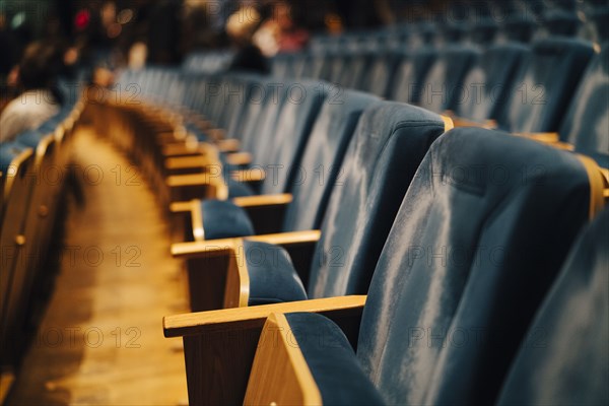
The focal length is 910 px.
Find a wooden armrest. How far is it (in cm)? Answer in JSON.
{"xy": [254, 316], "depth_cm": 161.2}
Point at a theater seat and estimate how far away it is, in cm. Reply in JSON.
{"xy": [344, 214], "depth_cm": 187.0}
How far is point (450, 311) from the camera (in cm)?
137.1
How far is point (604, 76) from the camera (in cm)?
226.0
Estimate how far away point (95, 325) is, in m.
2.596
